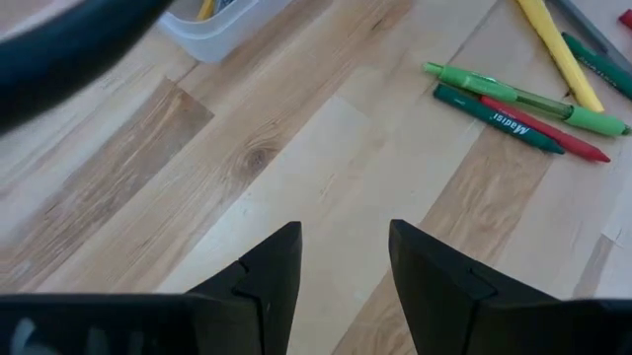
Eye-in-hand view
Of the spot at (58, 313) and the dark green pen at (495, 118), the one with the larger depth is the dark green pen at (495, 118).
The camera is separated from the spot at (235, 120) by seven inches.
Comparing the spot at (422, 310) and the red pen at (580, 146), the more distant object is the red pen at (580, 146).
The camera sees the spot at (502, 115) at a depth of eight inches.
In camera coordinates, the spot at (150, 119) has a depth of seven inches.
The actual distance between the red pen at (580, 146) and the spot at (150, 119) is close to ten inches.
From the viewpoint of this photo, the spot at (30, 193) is six inches away.
